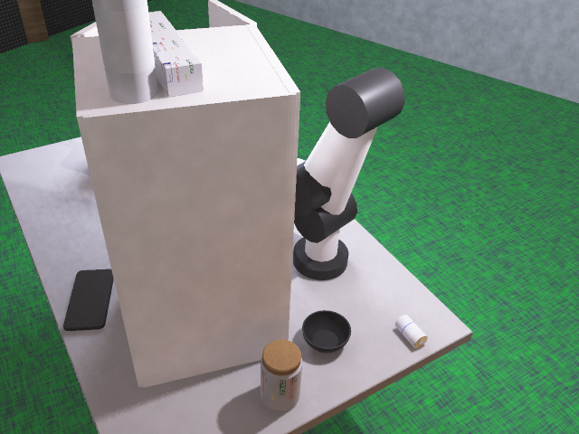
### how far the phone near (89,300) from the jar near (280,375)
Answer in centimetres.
46.7

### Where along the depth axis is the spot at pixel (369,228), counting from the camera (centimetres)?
236.2

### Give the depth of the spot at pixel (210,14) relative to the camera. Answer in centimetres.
101.9

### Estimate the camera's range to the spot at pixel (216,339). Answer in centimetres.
101.0

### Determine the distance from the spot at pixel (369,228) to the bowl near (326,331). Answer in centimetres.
126.4

